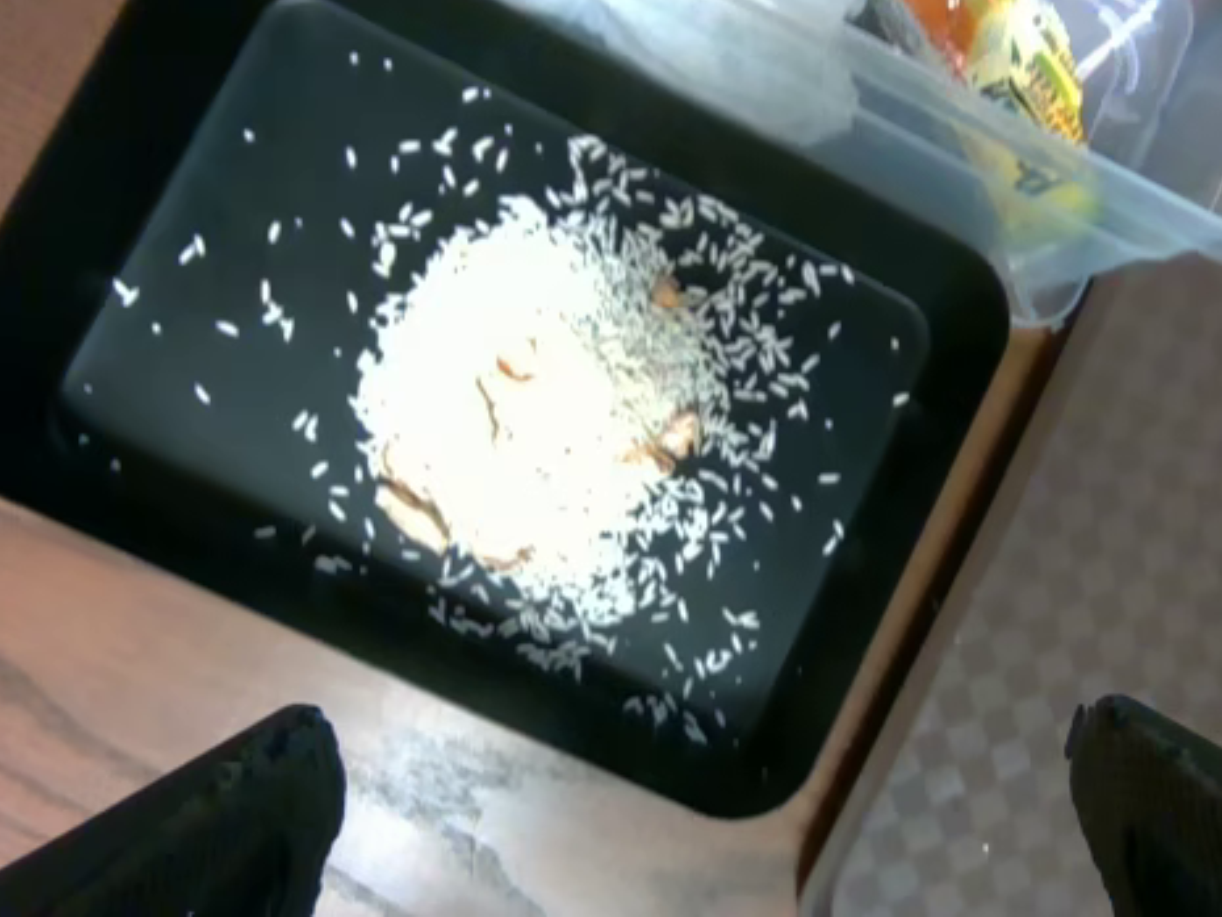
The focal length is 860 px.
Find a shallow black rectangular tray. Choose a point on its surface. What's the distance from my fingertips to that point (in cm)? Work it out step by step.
Where the fingertips would meet: at (691, 748), depth ≈ 9.5 cm
Shallow black rectangular tray: at (30, 434), depth ≈ 26.0 cm
Ahead = object depth - fingertip depth = 26.0 - 9.5 = 16.5 cm
Right of the fingertips ≈ -20.5 cm
Down from the fingertips ≈ -3.7 cm
Total distance = √(ahead² + right² + down²) = √(16.5² + (-20.5)² + (-3.7)²) = 26.6 cm
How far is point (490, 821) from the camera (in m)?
0.28
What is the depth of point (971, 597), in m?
0.29
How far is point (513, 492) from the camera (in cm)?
27.9
